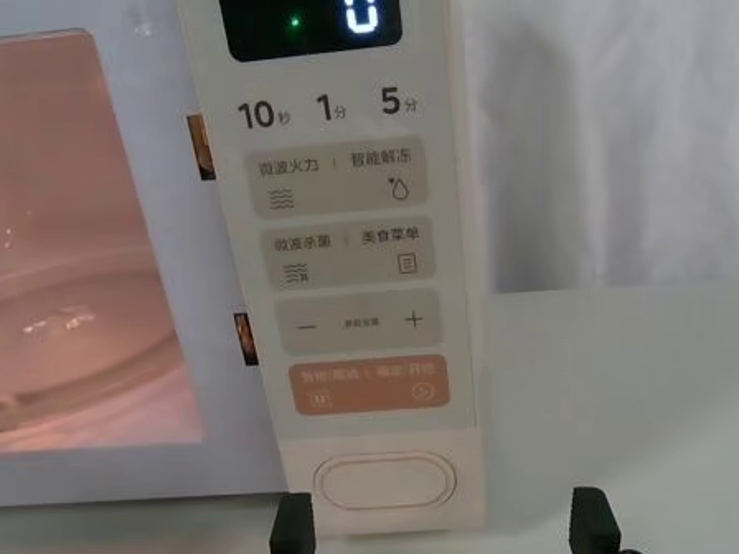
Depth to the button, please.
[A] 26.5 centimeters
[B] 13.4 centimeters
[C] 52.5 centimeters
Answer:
A
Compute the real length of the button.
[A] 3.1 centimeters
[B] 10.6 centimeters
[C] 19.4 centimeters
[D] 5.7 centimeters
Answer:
D
